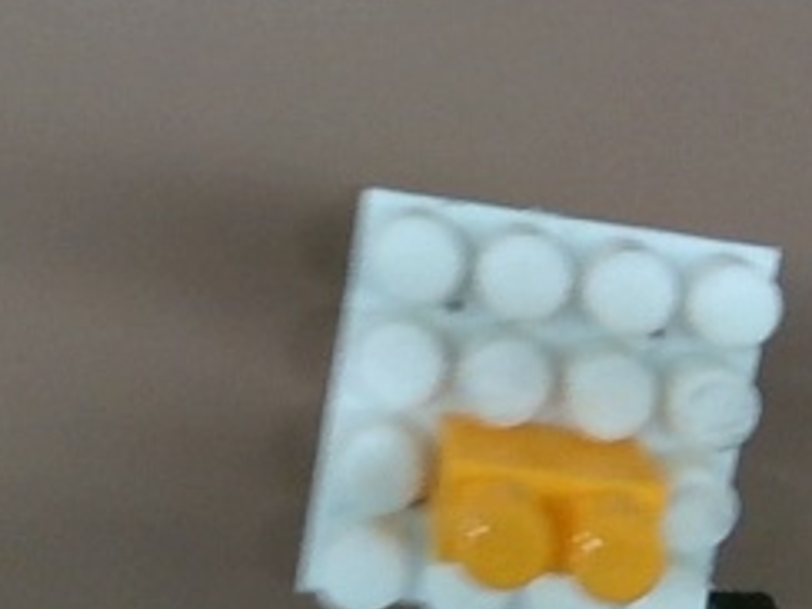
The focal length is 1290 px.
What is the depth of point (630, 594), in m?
0.337
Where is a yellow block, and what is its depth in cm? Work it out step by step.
Location: (550, 507)
Opposite edges: (428, 492), (659, 526)
Apparent span = sqrt((659 - 428)^2 + (526 - 492)^2) = 233 px
True span: about 6.2 cm
Distance from the camera = focal length * true span / apparent span = 1290 * 6.2 / 233 = 34.3 cm
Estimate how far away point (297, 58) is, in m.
0.377
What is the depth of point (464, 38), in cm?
37.9
